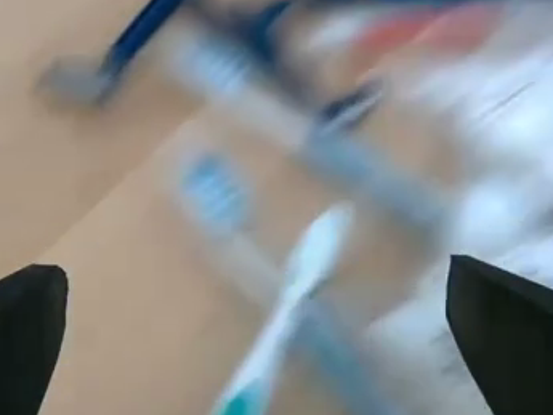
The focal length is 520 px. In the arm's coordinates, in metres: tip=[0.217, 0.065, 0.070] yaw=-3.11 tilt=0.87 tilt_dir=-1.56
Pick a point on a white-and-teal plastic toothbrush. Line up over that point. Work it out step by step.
White-and-teal plastic toothbrush: at (242, 402)
Spot straight below the gripper: (230, 359)
Gap right in the image ≈ 0.004 m
Gap up in the image ≈ -0.015 m
Image right, in the arm's axes = (cos(yaw), sin(yaw)) = (cos(-3.11), sin(-3.11)) = (-1.000, -0.032)
Image up, in the arm's axes = (-sin(yaw), cos(yaw)) = (0.032, -1.000)
Move = gap right * image right + gap up * image up = 0.004 * (-1.000, -0.032) + (-0.015) * (0.032, -1.000) = (-0.004, 0.015) m
Target = tip + move = (0.217, 0.065) + (-0.004, 0.015) = (0.213, 0.080) m
Length of the move = sqrt((-0.004)^2 + 0.015^2) = 0.016 m
Lined up before moving (within 0.02 m)? 0.016 < 0.02, so yes
